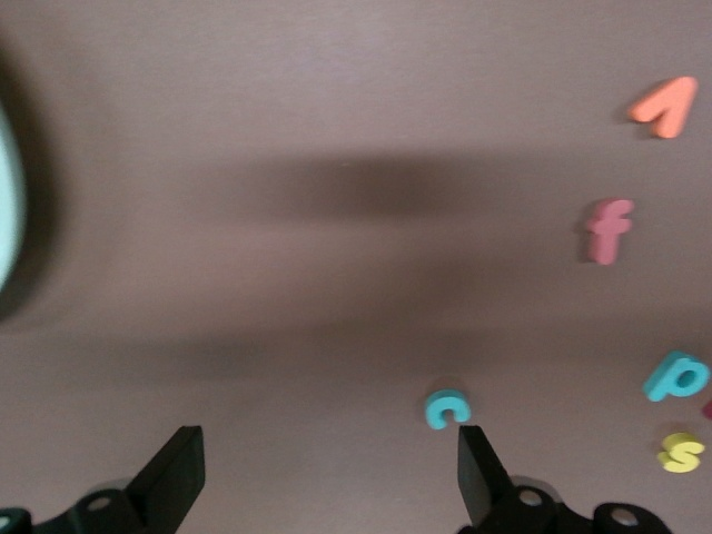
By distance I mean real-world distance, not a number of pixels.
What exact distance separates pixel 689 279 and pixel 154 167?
0.914 feet

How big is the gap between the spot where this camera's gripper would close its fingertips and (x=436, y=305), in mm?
95

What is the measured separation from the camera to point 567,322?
0.769 feet

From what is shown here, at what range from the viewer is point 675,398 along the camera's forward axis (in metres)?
0.25

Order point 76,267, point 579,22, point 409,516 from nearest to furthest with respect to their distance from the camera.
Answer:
point 579,22
point 76,267
point 409,516

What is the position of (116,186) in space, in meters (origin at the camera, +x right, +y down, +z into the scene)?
(-0.118, -0.042, 0.208)

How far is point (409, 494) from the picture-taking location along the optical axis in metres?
0.28

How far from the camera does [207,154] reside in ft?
0.67

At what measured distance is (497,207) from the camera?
0.696 ft

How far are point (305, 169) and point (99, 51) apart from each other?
102mm

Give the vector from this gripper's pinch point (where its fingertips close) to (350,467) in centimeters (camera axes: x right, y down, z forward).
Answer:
(0.5, 6.1, 10.6)

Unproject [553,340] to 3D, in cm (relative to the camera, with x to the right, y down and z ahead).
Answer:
(10.8, 3.8, 23.8)

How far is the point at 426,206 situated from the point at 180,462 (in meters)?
0.15

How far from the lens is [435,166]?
205mm

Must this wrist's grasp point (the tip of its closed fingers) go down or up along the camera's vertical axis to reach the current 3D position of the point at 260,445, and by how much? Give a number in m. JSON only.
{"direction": "down", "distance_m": 0.044}

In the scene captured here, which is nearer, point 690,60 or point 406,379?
point 690,60

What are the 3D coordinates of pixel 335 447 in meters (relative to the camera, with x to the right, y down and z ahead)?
(-0.015, 0.108, 0.265)

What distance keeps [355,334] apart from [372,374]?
28 millimetres

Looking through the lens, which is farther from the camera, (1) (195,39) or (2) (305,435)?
(2) (305,435)

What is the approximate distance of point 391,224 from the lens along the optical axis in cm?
21.5

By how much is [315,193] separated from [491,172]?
0.279 feet

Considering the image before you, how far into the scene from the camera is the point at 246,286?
227mm

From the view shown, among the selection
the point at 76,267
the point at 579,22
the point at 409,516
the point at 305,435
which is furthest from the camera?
the point at 409,516

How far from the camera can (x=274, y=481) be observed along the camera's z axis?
27.4 cm

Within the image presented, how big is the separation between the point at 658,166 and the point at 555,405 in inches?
5.56

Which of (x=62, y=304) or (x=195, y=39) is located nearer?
(x=195, y=39)

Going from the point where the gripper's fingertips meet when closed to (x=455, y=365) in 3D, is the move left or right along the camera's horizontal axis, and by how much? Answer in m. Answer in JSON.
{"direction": "right", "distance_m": 0.065}
